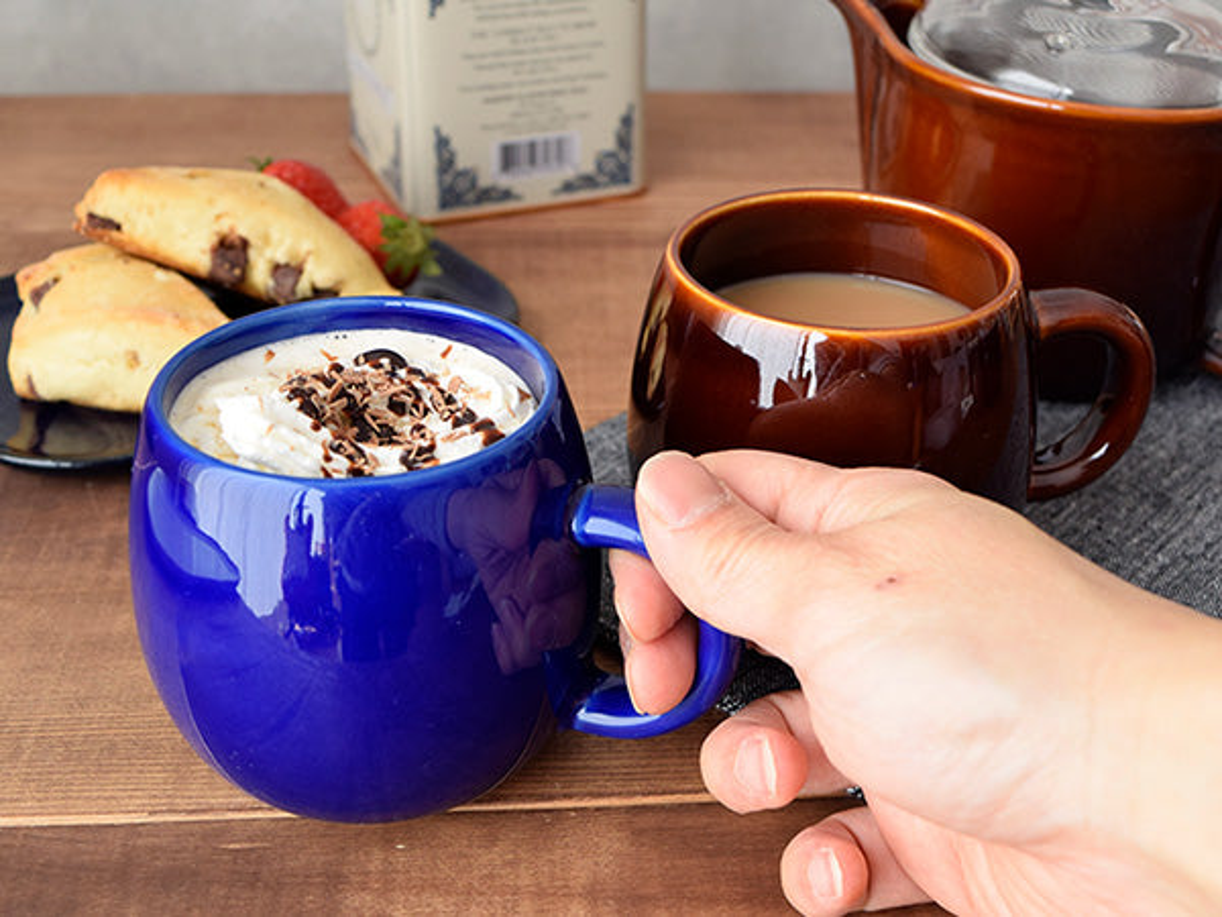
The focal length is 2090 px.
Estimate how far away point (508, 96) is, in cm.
71.9
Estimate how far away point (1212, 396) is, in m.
0.616
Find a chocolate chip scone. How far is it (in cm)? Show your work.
Location: (231, 233)
Opposite edges: (84, 196), (394, 290)
Size in the image = √((394 − 84)² + (290 − 196)²) = 324 px
Real size ≈ 9.6 cm
Distance = focal length × real size / size in the image = 2090 × 9.6 / 324 = 61.9 cm
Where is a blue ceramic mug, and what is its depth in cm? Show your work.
Location: (383, 596)
Opposite edges: (131, 555), (734, 653)
Size in the image = √((734 − 131)² + (653 − 555)²) = 611 px
Real size ≈ 12.0 cm
Distance = focal length × real size / size in the image = 2090 × 12.0 / 611 = 41.0 cm
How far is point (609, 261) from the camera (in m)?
0.713
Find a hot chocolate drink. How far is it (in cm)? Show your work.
Location: (353, 402)
Opposite edges: (170, 418), (532, 398)
Size in the image = √((532 − 170)² + (418 − 398)²) = 363 px
Real size ≈ 7.6 cm
Distance = focal length × real size / size in the image = 2090 × 7.6 / 363 = 43.8 cm
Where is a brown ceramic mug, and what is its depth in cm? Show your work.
Location: (876, 369)
Opposite edges: (644, 316), (1149, 394)
Size in the image = √((1149 − 644)² + (394 − 316)²) = 511 px
Real size ≈ 11.4 cm
Distance = focal length × real size / size in the image = 2090 × 11.4 / 511 = 46.6 cm
